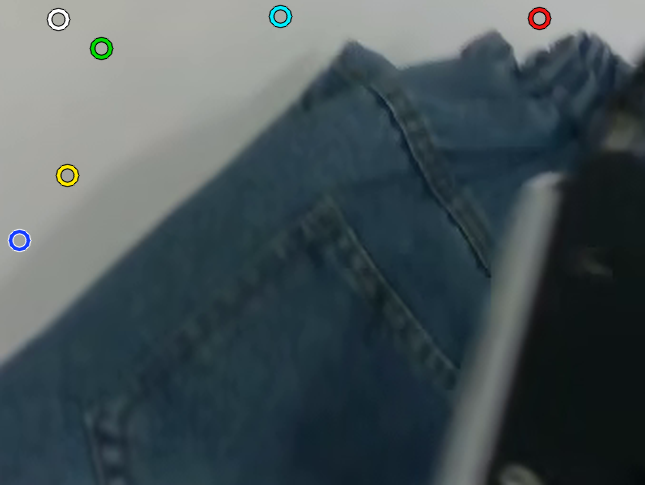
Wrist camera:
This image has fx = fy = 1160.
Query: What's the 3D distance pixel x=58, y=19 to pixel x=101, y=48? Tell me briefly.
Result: Just about 1.9 cm.
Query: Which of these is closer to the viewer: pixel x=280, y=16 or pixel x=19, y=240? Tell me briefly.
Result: Pixel x=19, y=240, I think.
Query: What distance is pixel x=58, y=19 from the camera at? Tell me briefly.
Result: Depth: 44.0 cm.
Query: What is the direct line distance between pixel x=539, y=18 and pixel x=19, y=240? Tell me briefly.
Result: Approximately 23.6 cm.
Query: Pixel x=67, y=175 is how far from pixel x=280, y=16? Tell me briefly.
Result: approx 11.1 cm
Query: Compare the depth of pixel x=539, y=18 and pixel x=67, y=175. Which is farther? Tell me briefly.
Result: Pixel x=539, y=18, I'd say.
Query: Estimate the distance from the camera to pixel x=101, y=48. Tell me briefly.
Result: Close to 43.9 cm.
